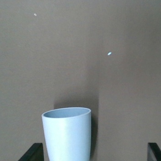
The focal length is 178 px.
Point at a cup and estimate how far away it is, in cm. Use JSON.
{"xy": [67, 146], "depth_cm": 25.2}
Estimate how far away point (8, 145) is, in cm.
31.6
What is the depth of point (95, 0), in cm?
34.8
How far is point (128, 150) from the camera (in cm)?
34.4
